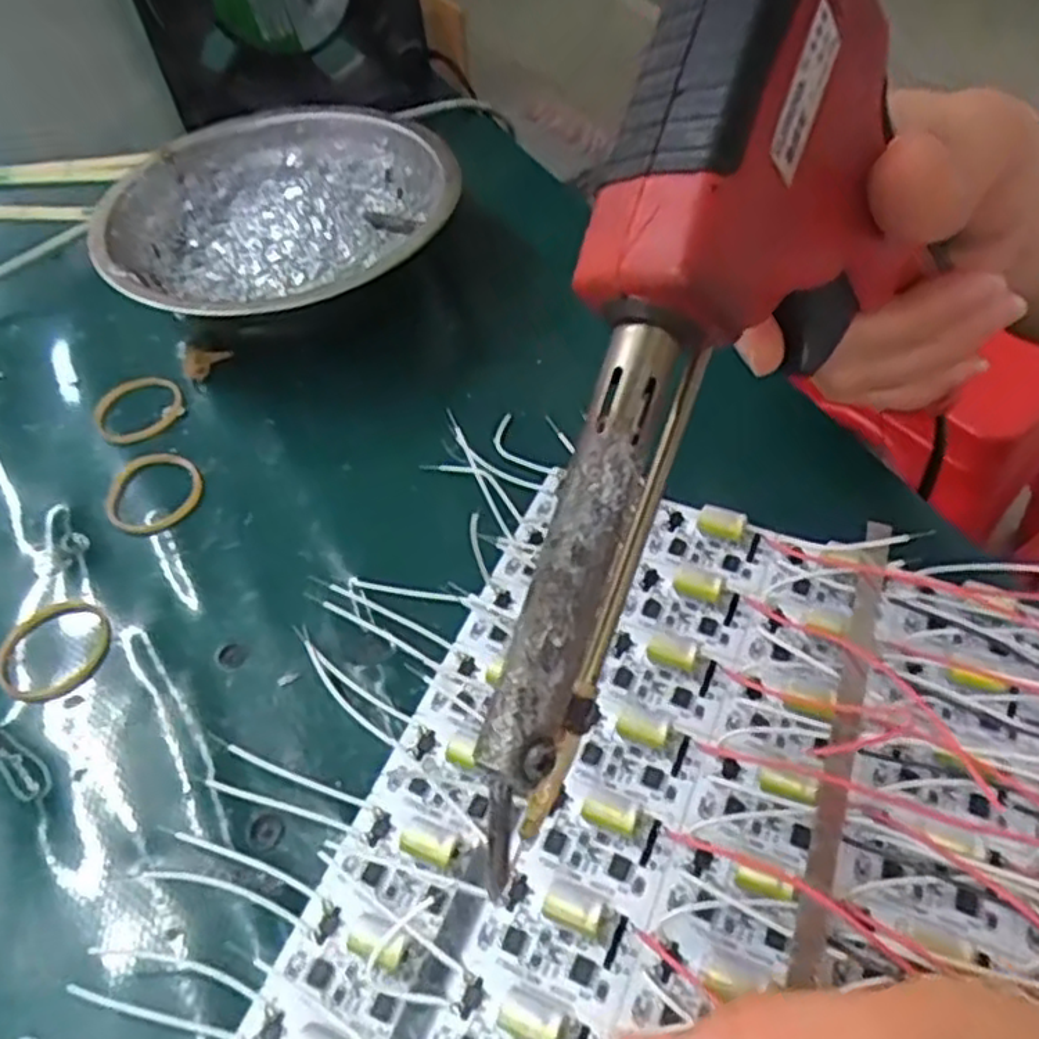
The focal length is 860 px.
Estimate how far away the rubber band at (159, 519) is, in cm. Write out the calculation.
Opposite edges: (107, 494), (203, 493)
True size ~ 3.1 cm
Size in pixels = sqrt((203 - 107)**2 + (494 - 493)**2) = 96 px
Depth = focal length * true size / size in pixels = 860 * 3.1 / 96 = 27.8 cm
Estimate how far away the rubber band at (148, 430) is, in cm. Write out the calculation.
Opposite edges: (94, 411), (185, 411)
True size ~ 3.2 cm
Size in pixels = 185 - 94 = 91 px
Depth = focal length * true size / size in pixels = 860 * 3.2 / 91 = 30.2 cm
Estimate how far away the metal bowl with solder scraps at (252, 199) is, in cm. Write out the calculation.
Opposite edges: (88, 238), (462, 185)
True size ~ 14.0 cm
Size in pixels = sqrt((462 - 88)**2 + (238 - 185)**2) = 378 px
Depth = focal length * true size / size in pixels = 860 * 14.0 / 378 = 31.9 cm
